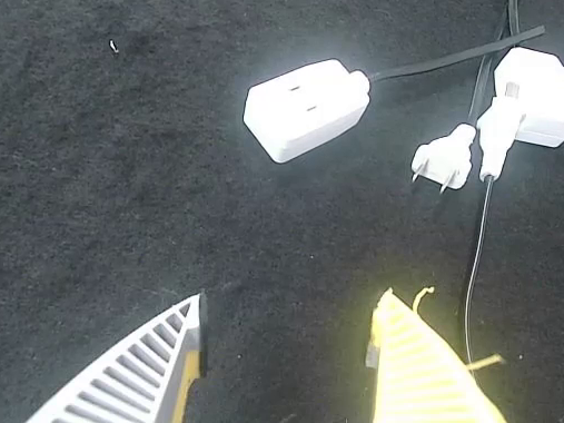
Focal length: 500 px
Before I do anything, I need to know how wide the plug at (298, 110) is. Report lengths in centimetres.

approx. 3.3cm

